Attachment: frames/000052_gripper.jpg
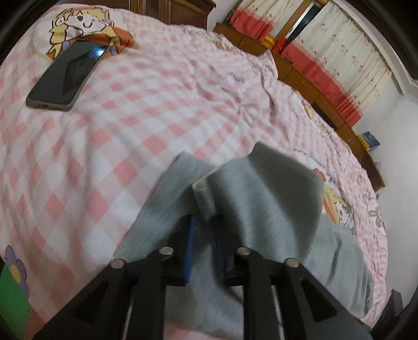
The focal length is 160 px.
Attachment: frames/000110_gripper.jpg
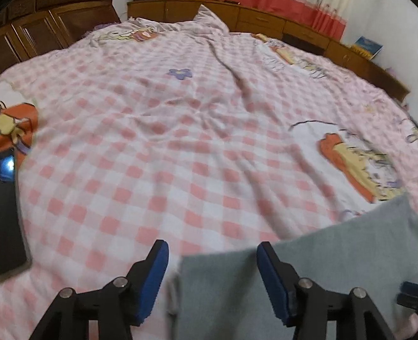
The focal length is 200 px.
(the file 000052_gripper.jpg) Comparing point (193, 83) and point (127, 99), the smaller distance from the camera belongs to point (127, 99).
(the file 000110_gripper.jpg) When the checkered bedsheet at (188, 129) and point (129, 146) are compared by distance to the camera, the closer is point (129, 146).
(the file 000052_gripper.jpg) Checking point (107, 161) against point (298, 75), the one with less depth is point (107, 161).
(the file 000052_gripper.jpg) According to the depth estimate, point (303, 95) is 1.673 meters from the camera.
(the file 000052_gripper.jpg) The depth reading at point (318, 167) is 0.366 meters.
